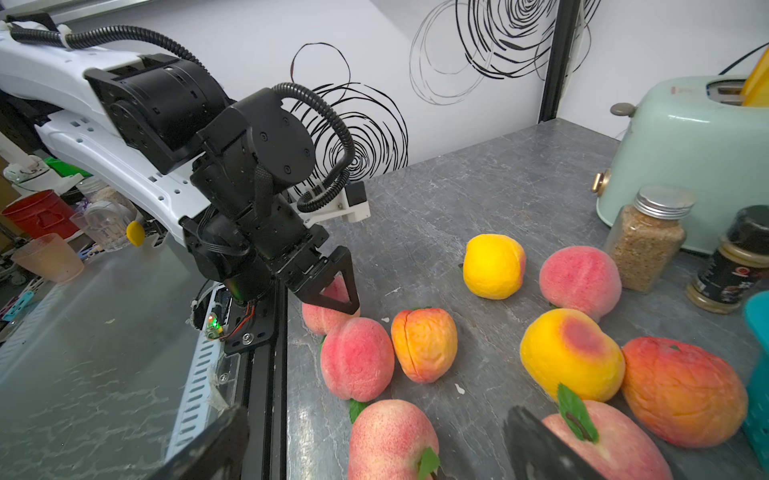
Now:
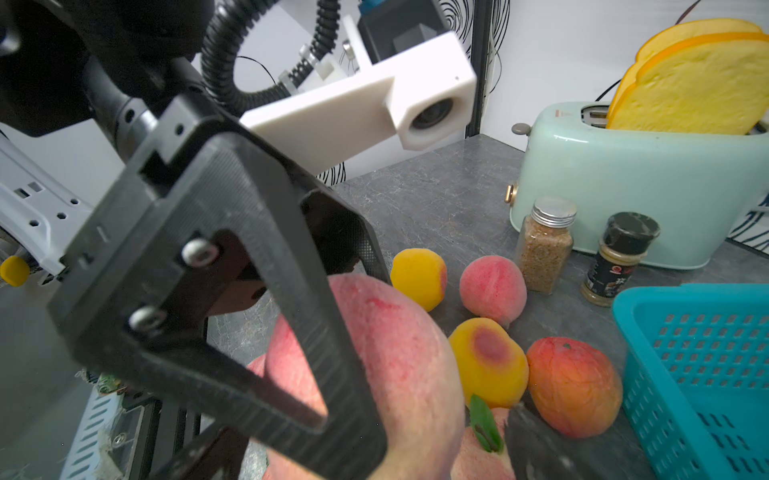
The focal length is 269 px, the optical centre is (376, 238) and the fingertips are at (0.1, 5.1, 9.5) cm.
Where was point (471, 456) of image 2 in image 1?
[562, 441]
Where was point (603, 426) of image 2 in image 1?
[719, 438]
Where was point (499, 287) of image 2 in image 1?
[591, 279]
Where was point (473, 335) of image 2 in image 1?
[562, 324]
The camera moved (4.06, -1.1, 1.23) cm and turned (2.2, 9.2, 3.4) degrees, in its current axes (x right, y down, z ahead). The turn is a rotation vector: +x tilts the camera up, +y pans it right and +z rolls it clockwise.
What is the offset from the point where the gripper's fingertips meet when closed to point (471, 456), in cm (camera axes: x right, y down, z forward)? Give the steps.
Same point in image 1: (562, 441)
Lens distortion: small
With the camera's turn undone = (562, 441) rotated by (-2.2, -9.2, -3.4) degrees = (519, 428)
Parallax in x = 519 - 471 = 48 px
Pixels from centre = 519 - 376 = 143 px
Depth = (focal length · move right - pixels from centre · move ahead) / parallax = (269 · 4.06 - 143 · 1.23) / 48 = (1092.14 - 175.89) / 48 = 916.25 / 48 = 19.1 cm
Right of the camera ≈ 6.7 cm
Down from the camera ≈ 14.5 cm
From the fingertips = (right, down, depth) - fingertips = (6.7, 14.5, 19.1) - (0.1, 5.1, 9.5) = (6.6, 9.4, 9.6) cm
Between the fingers? no
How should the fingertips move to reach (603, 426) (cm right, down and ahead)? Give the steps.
Same point in image 1: (719, 438)
Lens distortion: small
With the camera's turn undone = (719, 438) rotated by (-2.2, -9.2, -3.4) degrees = (640, 402)
Parallax in x = 640 - 603 = 37 px
Pixels from centre = 640 - 376 = 264 px
Depth = (focal length · move right - pixels from centre · move ahead) / parallax = (269 · 4.06 - 264 · 1.23) / 37 = (1092.14 - 324.72) / 37 = 767.42 / 37 = 20.7 cm
Right of the camera ≈ 17.6 cm
Down from the camera ≈ 13.5 cm
From the fingertips = (right, down, depth) - fingertips = (17.6, 13.5, 20.7) - (0.1, 5.1, 9.5) = (17.5, 8.4, 11.2) cm
Between the fingers? no
